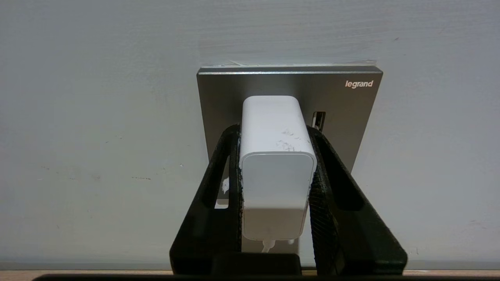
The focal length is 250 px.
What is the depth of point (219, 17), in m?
0.124
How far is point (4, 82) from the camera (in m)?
0.144
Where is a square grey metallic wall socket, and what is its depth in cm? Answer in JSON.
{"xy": [334, 90], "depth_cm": 13.2}
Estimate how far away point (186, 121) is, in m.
0.156
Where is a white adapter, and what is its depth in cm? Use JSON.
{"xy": [276, 151], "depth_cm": 9.5}
